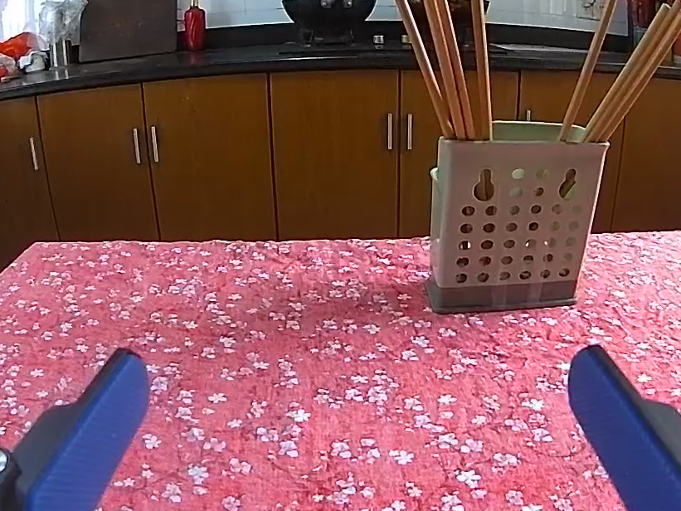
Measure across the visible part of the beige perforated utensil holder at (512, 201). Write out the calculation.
Physical size: about 15.4 cm
Opposite edges: (513, 308), (521, 122)
Apparent size = sqrt((521 - 513)^2 + (308 - 122)^2) = 186 px
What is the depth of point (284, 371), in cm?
33.1
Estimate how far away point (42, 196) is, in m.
1.427
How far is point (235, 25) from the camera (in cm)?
184.0
